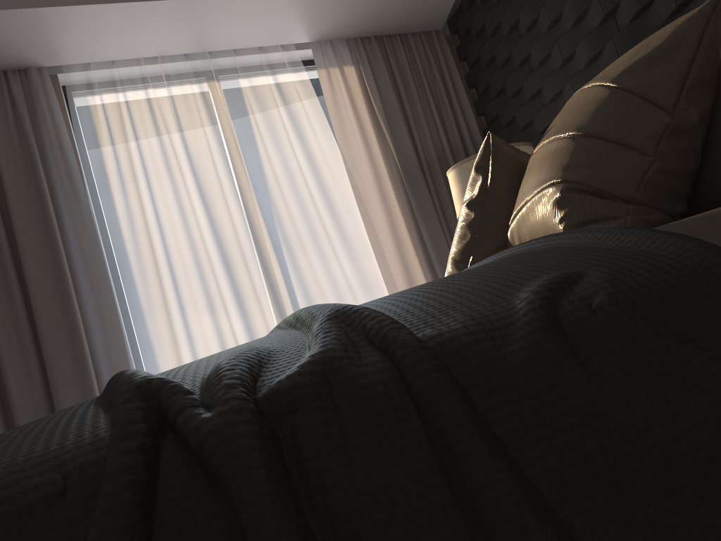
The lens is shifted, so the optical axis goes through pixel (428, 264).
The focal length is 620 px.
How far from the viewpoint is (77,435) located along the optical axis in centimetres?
38

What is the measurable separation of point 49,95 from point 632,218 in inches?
133

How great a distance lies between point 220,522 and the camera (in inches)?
12.7

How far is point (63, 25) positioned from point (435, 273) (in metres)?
2.35

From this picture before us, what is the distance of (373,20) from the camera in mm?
3921

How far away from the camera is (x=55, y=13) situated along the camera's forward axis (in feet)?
9.66

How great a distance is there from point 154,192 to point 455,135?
1.92 meters

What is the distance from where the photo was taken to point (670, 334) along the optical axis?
404mm

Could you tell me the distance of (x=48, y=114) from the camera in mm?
3291

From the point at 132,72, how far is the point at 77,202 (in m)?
0.84

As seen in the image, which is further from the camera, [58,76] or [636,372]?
[58,76]

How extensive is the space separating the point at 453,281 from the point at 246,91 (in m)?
3.57

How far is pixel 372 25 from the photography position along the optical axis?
3977 millimetres

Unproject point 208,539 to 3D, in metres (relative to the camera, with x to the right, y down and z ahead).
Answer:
(-0.11, 0.14, 0.32)

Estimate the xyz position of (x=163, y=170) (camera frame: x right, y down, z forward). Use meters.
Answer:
(-1.49, -0.53, 3.50)

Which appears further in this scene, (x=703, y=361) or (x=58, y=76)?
(x=58, y=76)

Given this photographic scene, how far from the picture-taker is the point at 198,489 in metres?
0.33

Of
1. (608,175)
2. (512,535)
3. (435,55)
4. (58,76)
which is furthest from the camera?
(435,55)

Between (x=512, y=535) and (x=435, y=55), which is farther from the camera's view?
(x=435, y=55)

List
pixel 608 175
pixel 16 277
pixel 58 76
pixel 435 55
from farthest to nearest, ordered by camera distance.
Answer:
pixel 435 55 > pixel 58 76 > pixel 16 277 > pixel 608 175

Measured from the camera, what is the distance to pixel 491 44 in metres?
3.72

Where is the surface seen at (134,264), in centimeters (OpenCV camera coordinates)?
(-159, 0, 334)

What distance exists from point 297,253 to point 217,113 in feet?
3.09
